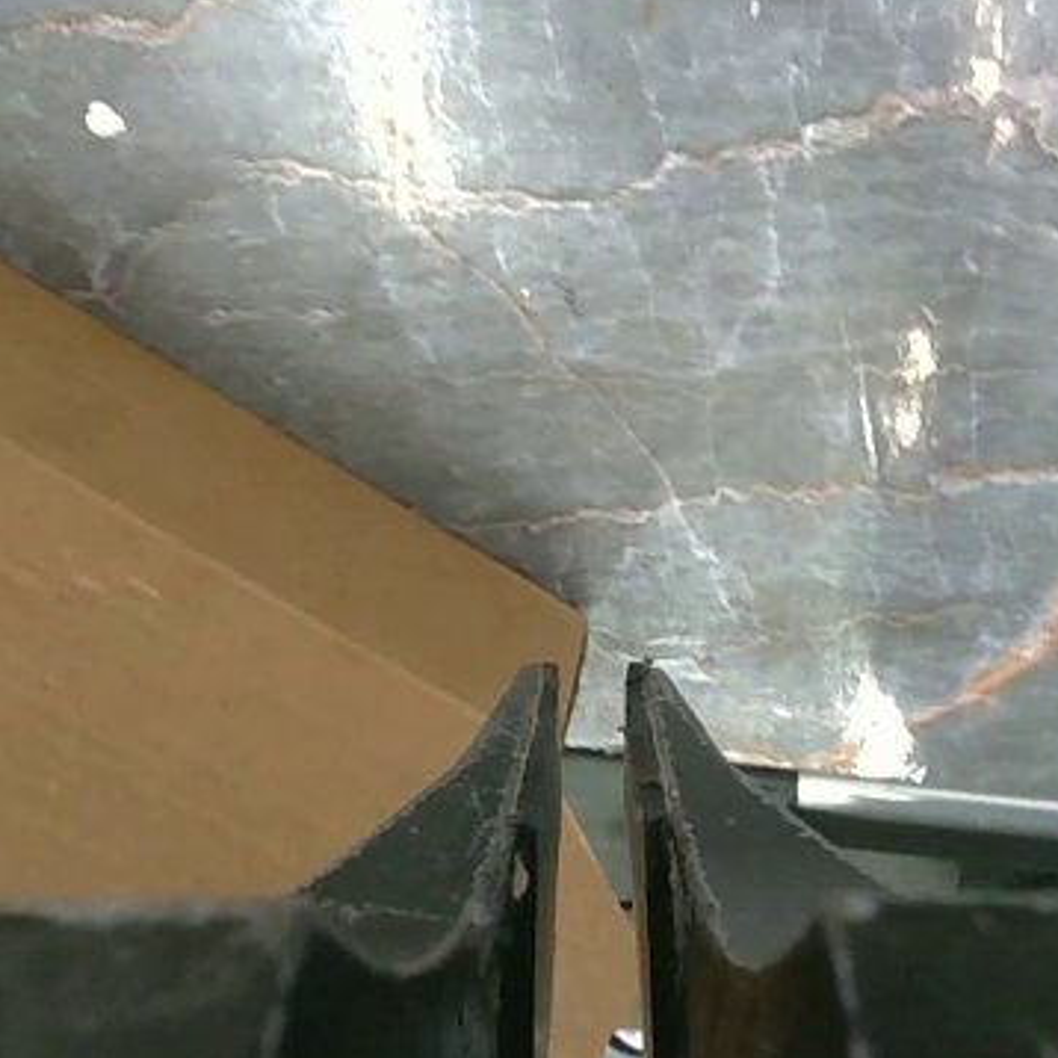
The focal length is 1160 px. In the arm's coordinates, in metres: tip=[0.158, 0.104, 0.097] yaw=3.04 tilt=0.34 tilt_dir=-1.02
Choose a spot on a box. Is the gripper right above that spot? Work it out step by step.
Box: at (31, 625)
Going straight down, the gripper lands at: (686, 385)
Gap right in the picture ≈ -0.093 m
Gap up in the picture ≈ -0.013 m
Picture right, in the arm's axes = (cos(yaw), sin(yaw)) = (cos(3.04), sin(3.04)) = (-0.995, 0.101)
Picture up, in the arm's axes = (-sin(yaw), cos(yaw)) = (-0.101, -0.995)
Move = gap right × picture right + gap up × picture up = -0.093 × (-0.995, 0.101) + (-0.013) × (-0.101, -0.995) = (0.094, 0.004) m
New position = tip + move = (0.158, 0.104) + (0.094, 0.004) = (0.252, 0.108) m
Distance to move = √(0.094² + 0.004²) = 0.094 m
Lined up (within 0.02 m)? 0.094 ≥ 0.02, so no
